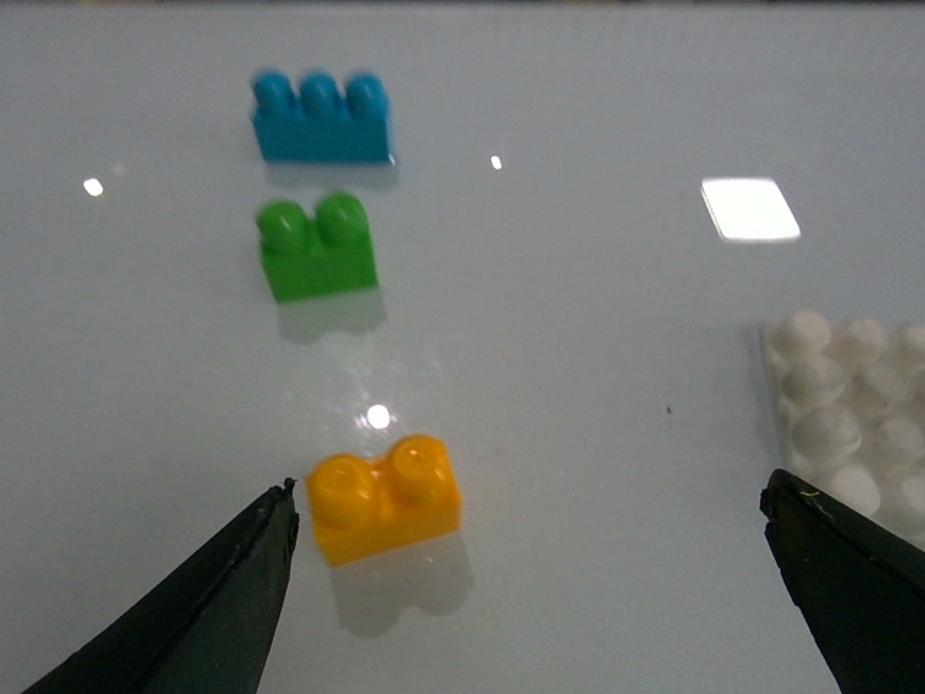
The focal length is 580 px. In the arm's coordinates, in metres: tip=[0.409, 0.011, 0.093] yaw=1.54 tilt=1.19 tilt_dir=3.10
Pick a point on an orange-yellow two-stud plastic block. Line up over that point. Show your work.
Orange-yellow two-stud plastic block: pixel (383, 499)
Where the gripper would land: (453, 666)
Gap right in the image ~ -0.033 m
Gap up in the image ~ 0.053 m
Image right, in the arm's axes = (cos(yaw), sin(yaw)) = (cos(1.54), sin(1.54)) = (0.031, 1.000)
Image up, in the arm's axes = (-sin(yaw), cos(yaw)) = (-1.000, 0.031)
Move = gap right * image right + gap up * image up = -0.033 * (0.031, 1.000) + 0.053 * (-1.000, 0.031) = (-0.054, -0.031) m
Goal = tip + move = (0.409, 0.011) + (-0.054, -0.031) = (0.355, -0.020) m
Length of the move = sqrt((-0.054)**2 + (-0.031)**2) = 0.062 m
Lined up to begin with (within 0.02 m)? 0.062 >= 0.02, so no
